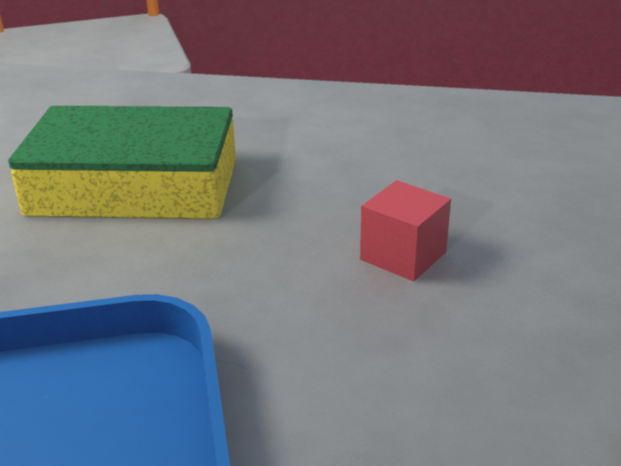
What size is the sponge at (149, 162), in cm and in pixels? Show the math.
Physical span: about 12.9 cm
Edge pixels: (8, 161), (234, 163)
Apparent span = sqrt((234 - 8)^2 + (163 - 161)^2) = 226 px
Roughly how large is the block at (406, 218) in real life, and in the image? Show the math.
Physical span: about 4.5 cm
Edge pixels: (389, 271), (417, 187)
Apparent span = sqrt((417 - 389)^2 + (271 - 187)^2) = 89 px
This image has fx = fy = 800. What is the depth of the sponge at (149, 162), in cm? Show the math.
Distance from the camera = focal length * physical span / apparent span = 800 * 12.9 / 226 = 45.7 cm
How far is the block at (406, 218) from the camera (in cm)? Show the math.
Distance from the camera = focal length * physical span / apparent span = 800 * 4.5 / 89 = 40.4 cm
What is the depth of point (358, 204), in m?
0.463
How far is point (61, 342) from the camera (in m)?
0.359
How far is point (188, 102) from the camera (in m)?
0.590
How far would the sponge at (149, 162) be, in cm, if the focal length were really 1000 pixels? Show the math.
Distance from the camera = focal length * physical span / apparent span = 1000 * 12.9 / 226 = 57.1 cm
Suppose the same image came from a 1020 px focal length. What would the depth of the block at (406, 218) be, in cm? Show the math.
Distance from the camera = focal length * physical span / apparent span = 1020 * 4.5 / 89 = 51.6 cm
